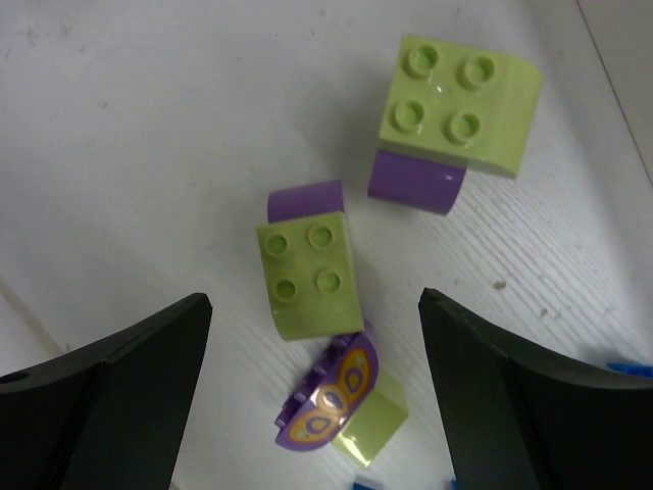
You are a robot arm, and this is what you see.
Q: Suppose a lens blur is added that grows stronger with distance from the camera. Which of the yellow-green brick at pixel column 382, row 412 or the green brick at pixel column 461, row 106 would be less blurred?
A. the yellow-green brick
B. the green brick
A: B
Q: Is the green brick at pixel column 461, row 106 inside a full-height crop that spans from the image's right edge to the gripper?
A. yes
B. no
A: A
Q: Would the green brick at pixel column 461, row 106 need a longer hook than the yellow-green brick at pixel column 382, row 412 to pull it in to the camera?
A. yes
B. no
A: B
